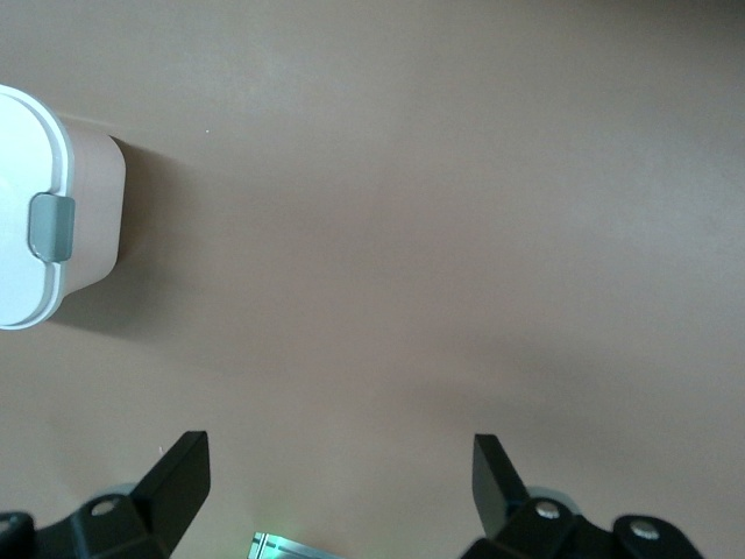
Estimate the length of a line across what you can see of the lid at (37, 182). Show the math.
Actual size ≈ 21.8 cm
Edge pixels: (37, 101), (37, 323)
Size in pixels = 323 - 101 = 222 px
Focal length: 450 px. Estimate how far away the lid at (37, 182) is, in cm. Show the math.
Depth = focal length · actual size / size in pixels = 450 · 21.8 / 222 = 44.2 cm
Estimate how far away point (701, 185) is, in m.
0.53
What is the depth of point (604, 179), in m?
0.54
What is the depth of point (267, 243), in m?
0.58
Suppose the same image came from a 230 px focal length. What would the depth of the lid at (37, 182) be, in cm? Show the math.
Depth = focal length · actual size / size in pixels = 230 · 21.8 / 222 = 22.6 cm
